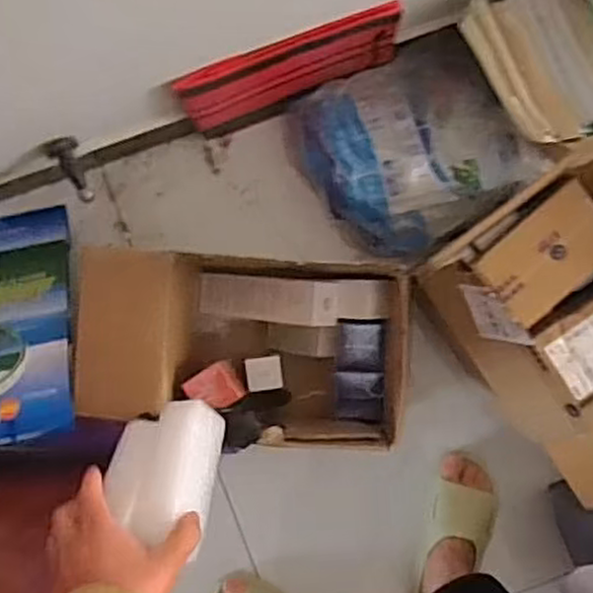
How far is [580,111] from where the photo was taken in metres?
0.846

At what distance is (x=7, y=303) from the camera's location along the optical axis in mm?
966

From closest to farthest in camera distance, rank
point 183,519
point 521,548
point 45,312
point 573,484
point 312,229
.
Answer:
1. point 183,519
2. point 573,484
3. point 45,312
4. point 312,229
5. point 521,548

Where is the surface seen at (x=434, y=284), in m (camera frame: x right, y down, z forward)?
(0.165, -0.014, 0.860)

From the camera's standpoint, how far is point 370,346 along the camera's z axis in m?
0.995

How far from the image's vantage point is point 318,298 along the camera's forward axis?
0.903 meters

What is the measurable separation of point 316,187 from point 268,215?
0.261 feet

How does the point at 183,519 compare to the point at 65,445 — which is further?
the point at 65,445

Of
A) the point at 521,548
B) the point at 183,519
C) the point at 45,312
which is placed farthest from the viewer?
the point at 521,548

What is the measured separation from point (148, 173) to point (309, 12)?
0.352 m

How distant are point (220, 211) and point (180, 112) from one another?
6.99 inches

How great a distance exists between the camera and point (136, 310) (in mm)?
878

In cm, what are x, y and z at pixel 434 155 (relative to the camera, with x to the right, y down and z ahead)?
(18.6, -18.9, 97.4)

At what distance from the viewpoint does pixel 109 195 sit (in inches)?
41.53

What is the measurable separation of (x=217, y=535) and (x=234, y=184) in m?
0.506

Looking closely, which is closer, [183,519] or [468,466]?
[183,519]

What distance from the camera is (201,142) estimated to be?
3.452 feet

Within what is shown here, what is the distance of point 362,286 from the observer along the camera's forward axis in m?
0.904

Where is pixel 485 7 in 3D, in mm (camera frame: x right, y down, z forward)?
(226, -342, 864)

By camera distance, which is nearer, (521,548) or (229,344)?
(229,344)

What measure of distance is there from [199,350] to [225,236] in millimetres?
169

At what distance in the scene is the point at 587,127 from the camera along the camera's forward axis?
0.870 meters

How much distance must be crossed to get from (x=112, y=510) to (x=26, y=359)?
44.4cm
